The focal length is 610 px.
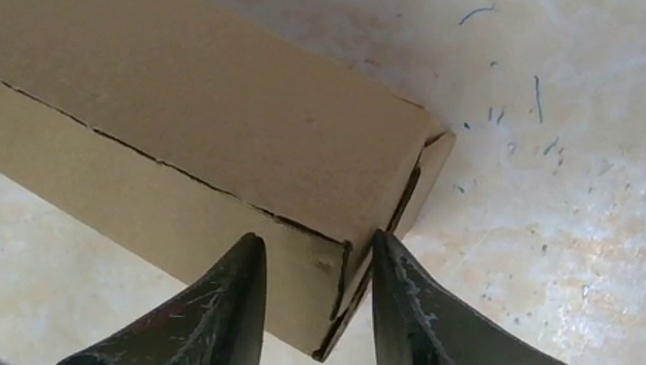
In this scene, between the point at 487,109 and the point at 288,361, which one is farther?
the point at 288,361

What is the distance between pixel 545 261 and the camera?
1.059 feet

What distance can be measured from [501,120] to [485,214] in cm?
5.1

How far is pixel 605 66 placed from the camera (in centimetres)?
30.2

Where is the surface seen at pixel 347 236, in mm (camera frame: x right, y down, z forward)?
(6, 13, 146)

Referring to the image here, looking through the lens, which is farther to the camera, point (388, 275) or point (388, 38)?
point (388, 38)

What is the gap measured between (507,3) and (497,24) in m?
0.012

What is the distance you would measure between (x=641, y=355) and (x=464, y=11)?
0.202 meters

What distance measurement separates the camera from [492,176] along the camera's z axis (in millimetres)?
324

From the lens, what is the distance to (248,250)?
0.428 feet

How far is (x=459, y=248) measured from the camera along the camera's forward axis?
1.096 ft

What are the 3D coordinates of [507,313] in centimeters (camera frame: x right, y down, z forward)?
(10.0, 7.1, 33.2)

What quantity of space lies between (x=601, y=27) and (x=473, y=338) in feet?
0.871

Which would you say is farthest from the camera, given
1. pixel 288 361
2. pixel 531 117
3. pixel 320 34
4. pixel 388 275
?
pixel 288 361

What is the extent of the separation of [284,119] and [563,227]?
0.682 ft

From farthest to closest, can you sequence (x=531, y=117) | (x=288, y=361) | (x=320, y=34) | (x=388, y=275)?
(x=288, y=361) → (x=320, y=34) → (x=531, y=117) → (x=388, y=275)

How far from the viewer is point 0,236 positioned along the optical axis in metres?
0.417

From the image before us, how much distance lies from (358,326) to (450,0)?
0.189 meters

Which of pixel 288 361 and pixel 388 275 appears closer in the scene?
pixel 388 275

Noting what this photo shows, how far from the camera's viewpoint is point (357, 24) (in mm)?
333

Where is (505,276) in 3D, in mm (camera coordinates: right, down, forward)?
(99, 51, 329)

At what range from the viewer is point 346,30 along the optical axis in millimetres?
335

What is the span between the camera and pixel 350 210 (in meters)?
0.149
